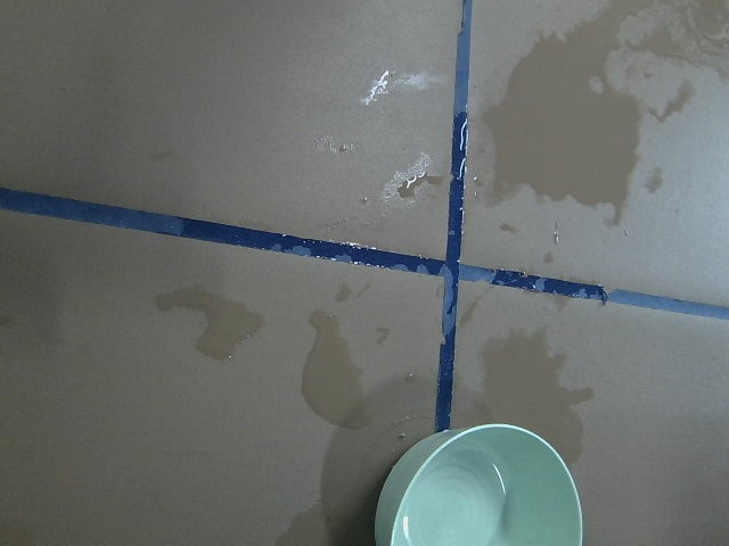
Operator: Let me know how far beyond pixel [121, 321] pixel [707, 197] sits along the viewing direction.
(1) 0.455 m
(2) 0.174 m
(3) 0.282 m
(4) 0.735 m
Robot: 2
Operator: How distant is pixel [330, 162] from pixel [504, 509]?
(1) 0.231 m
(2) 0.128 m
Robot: 1
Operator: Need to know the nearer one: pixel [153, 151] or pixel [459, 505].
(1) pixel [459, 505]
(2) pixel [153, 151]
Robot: 2
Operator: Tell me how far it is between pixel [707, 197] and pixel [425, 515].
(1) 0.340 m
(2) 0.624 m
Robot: 1
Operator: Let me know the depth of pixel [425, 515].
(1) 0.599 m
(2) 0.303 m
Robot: 2
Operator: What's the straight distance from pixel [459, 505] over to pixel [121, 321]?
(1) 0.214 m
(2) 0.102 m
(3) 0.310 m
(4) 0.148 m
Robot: 1
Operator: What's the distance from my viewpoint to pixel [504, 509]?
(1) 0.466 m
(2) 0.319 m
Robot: 2
